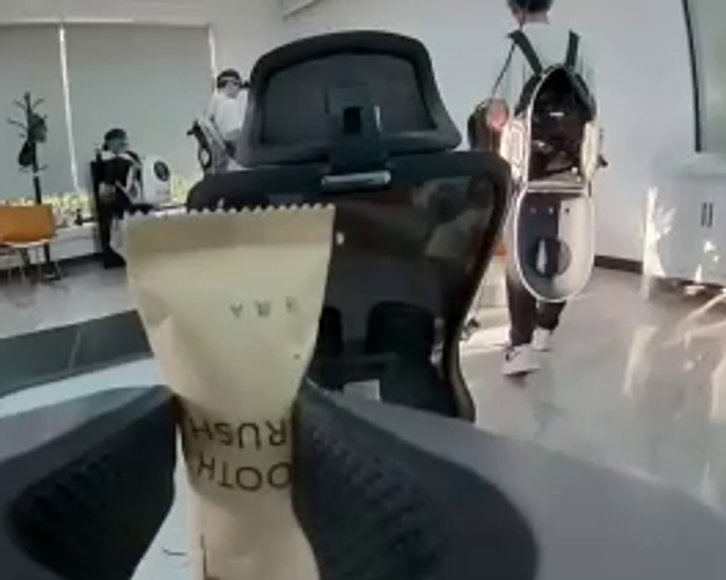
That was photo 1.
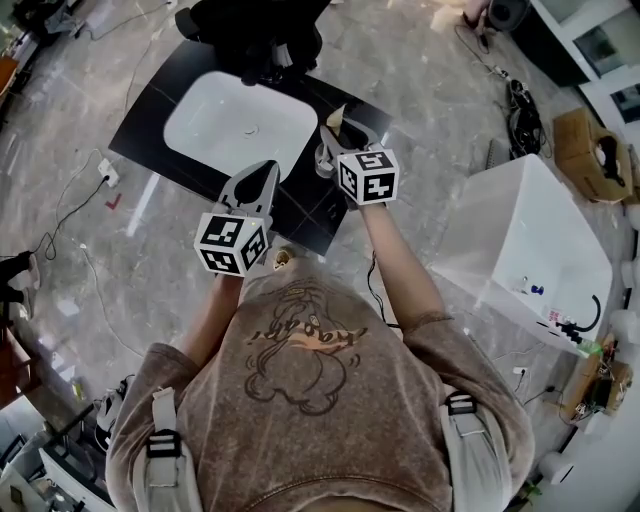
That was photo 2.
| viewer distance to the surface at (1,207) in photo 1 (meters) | 2.46 |
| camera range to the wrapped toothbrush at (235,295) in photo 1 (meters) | 0.09 |
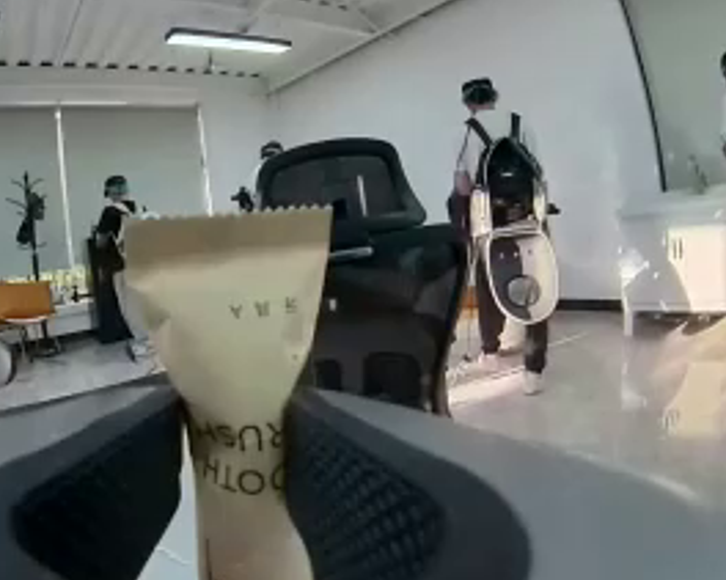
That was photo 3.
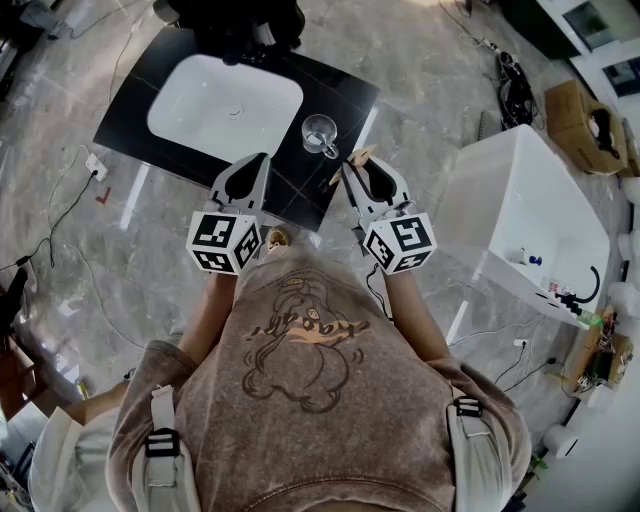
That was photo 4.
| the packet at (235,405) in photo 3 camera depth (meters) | 0.10 |
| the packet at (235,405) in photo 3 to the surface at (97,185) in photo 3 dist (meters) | 4.59 |
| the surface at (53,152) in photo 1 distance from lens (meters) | 3.12 |
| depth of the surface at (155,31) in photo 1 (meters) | 3.40 |
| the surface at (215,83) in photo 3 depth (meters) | 4.20 |
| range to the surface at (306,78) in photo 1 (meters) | 0.55 |
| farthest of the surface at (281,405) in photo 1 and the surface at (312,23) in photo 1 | surface at (312,23) in photo 1 |
